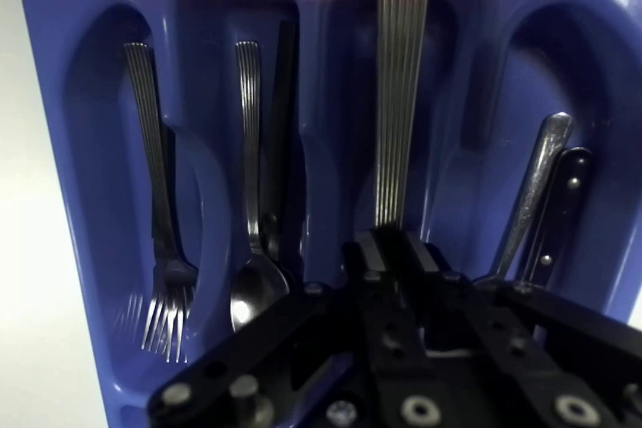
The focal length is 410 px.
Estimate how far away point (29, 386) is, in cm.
37.9
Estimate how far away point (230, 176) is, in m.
0.244
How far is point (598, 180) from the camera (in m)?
0.192
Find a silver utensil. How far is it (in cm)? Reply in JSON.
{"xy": [175, 275], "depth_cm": 27.8}
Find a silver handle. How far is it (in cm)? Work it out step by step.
Position in the image: (248, 63)
Edge pixels: (247, 41), (258, 253)
Apparent size = √((258 - 247)² + (253 - 41)²) = 212 px
Actual size ≈ 12.1 cm
Distance from the camera = focal length · actual size / apparent size = 410 · 12.1 / 212 = 23.4 cm
